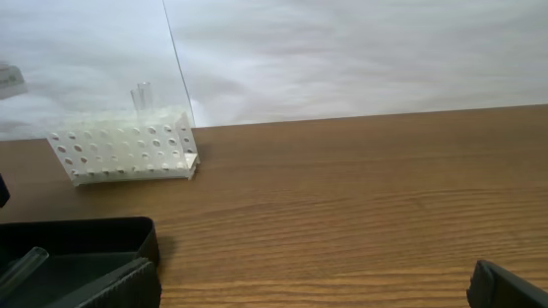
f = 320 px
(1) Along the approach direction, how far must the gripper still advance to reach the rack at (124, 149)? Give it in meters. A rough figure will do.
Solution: 0.34 meters.
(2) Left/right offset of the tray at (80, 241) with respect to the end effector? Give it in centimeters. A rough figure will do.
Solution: Left by 25 centimeters.
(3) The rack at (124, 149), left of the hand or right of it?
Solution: Left.
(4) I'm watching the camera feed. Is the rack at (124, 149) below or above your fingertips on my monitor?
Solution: Above.
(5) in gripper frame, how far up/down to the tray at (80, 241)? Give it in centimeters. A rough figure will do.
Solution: Down by 15 centimeters.
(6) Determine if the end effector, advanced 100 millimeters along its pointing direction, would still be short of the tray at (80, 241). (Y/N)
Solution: Y.
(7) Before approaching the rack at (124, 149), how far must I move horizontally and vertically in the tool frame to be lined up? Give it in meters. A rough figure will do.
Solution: Left by 0.27 meters and down by 0.10 meters.
